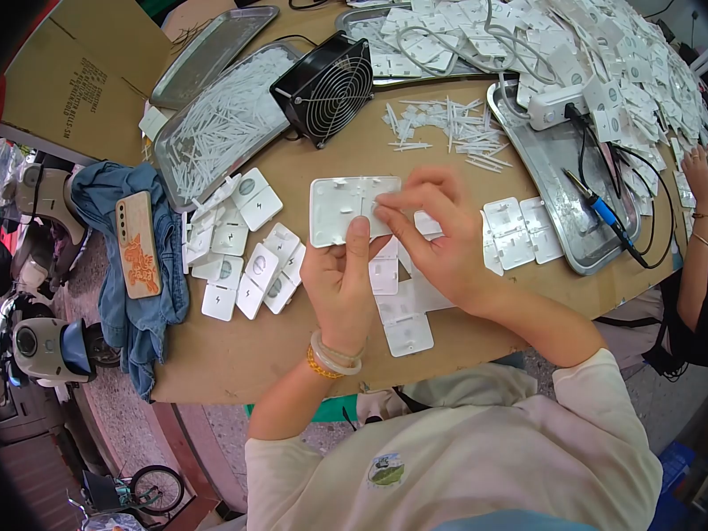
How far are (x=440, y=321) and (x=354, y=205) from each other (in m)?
0.18

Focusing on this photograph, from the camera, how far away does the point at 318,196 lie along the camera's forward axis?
0.19m

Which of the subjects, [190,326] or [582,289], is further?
[190,326]

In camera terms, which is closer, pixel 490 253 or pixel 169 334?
pixel 490 253

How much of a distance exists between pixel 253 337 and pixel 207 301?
82 millimetres

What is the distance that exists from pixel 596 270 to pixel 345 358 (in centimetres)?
35.8

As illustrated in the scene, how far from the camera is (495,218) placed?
1.002ft

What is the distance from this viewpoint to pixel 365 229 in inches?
8.55

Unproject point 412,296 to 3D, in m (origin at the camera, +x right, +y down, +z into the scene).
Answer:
(0.068, 0.037, 0.311)

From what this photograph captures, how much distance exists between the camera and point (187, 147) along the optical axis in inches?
14.27

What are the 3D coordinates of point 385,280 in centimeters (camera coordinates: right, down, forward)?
(3.7, 1.7, 31.5)

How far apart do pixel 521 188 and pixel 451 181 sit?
0.18m

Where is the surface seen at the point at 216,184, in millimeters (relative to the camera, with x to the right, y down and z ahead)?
(-196, -115, 338)

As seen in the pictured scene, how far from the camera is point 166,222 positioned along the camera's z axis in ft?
1.08

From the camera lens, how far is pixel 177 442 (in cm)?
113.6

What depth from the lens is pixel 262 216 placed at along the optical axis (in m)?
0.33

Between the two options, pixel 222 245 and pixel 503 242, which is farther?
pixel 222 245

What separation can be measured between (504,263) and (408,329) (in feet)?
0.48

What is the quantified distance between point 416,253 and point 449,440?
23.2 centimetres

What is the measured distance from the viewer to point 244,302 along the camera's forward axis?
12.66 inches

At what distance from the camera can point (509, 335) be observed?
0.30 meters
